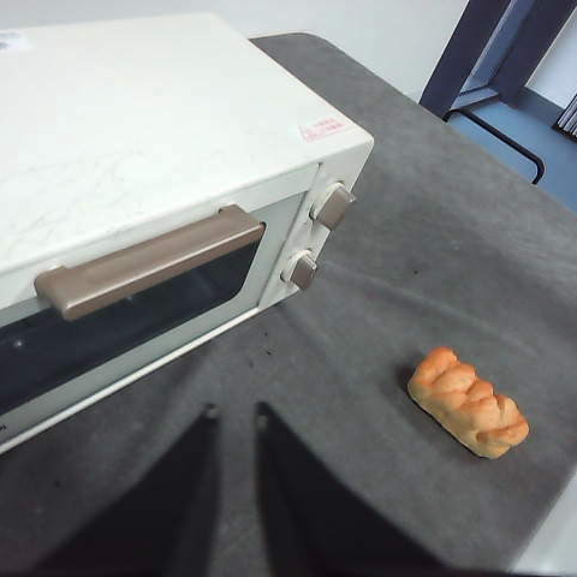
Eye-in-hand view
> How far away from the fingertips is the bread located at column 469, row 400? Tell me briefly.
About 418 millimetres.
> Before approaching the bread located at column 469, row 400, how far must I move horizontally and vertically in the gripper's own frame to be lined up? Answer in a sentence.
Move 202 millimetres to the right and 190 millimetres down.
